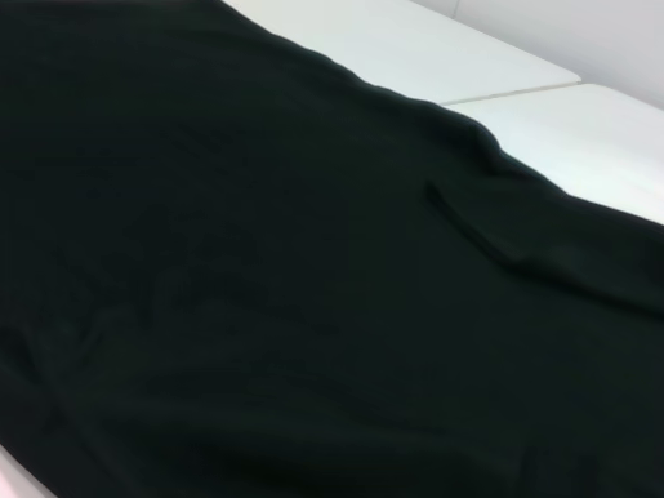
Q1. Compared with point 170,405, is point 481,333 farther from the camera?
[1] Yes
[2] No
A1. 1

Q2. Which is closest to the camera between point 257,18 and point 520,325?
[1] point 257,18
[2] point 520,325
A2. 2

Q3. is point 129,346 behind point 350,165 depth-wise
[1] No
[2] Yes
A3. 1

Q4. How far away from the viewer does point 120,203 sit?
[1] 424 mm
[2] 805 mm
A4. 1

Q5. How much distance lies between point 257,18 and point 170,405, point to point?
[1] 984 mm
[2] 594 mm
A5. 2

